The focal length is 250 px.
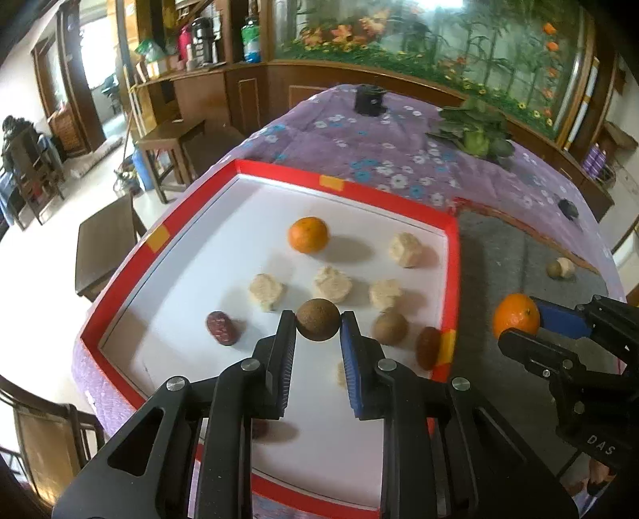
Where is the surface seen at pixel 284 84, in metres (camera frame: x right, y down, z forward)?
(-0.186, -1.006, 1.130)

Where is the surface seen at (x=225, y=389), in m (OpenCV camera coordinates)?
(-0.029, 0.040, 0.066)

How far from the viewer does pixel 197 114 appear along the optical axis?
1.24 metres

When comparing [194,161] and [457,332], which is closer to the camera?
[457,332]

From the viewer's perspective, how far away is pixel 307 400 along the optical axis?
0.14 metres

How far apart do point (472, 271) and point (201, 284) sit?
10.13 inches

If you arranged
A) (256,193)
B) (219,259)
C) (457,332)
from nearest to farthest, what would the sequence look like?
(457,332)
(219,259)
(256,193)

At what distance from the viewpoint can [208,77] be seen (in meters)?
1.01

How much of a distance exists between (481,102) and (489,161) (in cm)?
12.3

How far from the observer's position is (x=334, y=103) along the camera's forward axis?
1.532 feet

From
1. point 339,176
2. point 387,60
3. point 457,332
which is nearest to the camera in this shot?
point 457,332

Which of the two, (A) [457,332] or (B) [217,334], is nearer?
(B) [217,334]

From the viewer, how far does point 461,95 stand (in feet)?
2.95

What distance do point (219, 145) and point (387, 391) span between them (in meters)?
1.25

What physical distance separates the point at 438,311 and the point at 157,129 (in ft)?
5.32

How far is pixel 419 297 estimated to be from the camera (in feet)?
0.63

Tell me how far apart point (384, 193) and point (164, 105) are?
2117 mm

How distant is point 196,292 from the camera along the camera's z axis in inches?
7.36

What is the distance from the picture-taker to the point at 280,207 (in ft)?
0.82

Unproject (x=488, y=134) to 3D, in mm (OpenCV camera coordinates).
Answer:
(316, -233, 328)

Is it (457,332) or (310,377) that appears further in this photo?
(457,332)

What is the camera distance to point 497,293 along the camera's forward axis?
0.654ft

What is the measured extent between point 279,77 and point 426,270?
4.622ft
